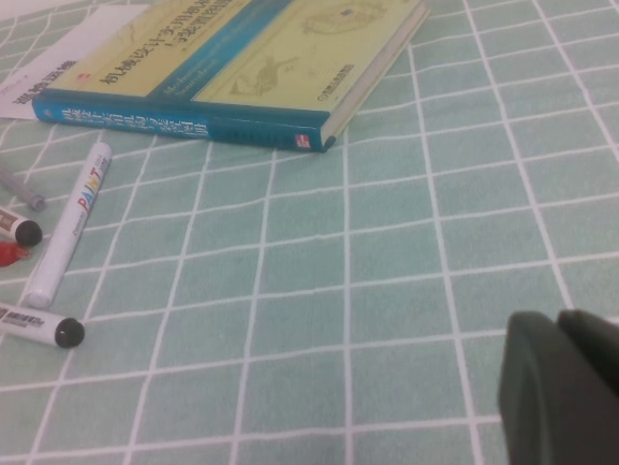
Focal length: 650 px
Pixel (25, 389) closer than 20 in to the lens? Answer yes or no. yes
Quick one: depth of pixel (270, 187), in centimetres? ~38.5 cm
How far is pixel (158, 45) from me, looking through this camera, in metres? ~0.532 m
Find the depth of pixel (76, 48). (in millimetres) ~599 mm
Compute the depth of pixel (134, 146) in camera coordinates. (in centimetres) ~45.9 cm
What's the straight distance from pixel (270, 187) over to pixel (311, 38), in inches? ~6.0 in
